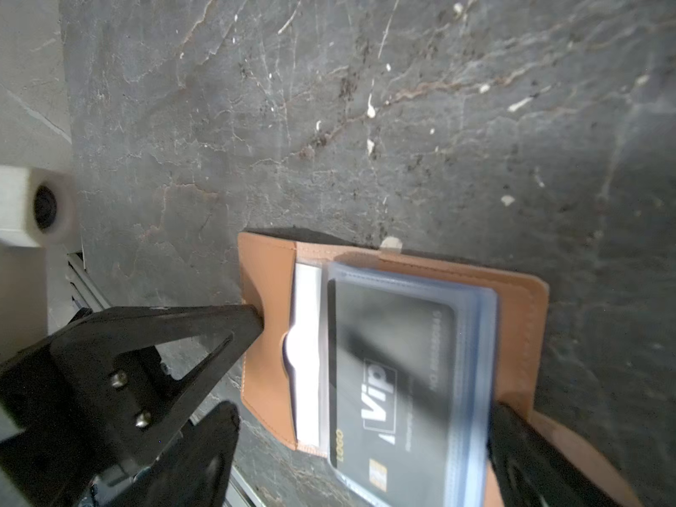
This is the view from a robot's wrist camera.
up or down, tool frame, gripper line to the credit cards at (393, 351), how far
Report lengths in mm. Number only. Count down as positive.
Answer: -11
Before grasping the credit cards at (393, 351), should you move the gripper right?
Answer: Yep
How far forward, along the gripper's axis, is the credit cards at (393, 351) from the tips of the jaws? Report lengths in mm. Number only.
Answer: 16
